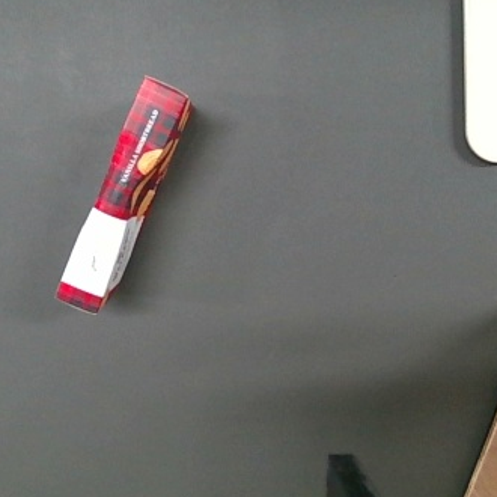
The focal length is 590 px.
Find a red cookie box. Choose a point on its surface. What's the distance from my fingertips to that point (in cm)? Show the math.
Where the fingertips would meet: at (152, 460), depth: about 16.3 cm
Red cookie box: at (124, 195), depth: about 51.5 cm
Forward = object depth - fingertip depth = 51.5 - 16.3 = 35.2 cm
Right of the fingertips: about -5.1 cm
Down from the fingertips: about -12.1 cm
Total distance = sqrt(forward^2 + right^2 + down^2) = sqrt(35.2^2 + (-5.1)^2 + (-12.1)^2) = 37.6 cm
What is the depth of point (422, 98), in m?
0.584
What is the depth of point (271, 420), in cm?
64.7
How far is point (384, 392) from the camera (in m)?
0.638
